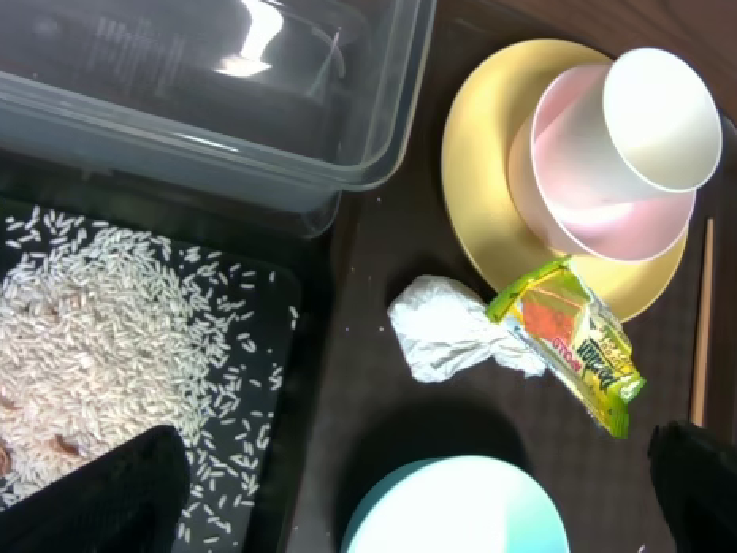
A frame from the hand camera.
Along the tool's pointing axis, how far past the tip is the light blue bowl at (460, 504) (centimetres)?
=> 12.0 centimetres
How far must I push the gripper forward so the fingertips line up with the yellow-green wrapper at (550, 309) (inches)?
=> 6.7 inches
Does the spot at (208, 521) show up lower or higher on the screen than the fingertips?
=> Lower
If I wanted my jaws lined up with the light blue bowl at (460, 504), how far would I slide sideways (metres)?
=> 0.024 metres right
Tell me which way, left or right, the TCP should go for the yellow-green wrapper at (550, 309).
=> Right
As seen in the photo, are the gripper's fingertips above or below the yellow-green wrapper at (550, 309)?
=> Below
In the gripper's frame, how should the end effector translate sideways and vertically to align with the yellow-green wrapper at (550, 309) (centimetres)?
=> 7.3 centimetres right, then 7.1 centimetres down
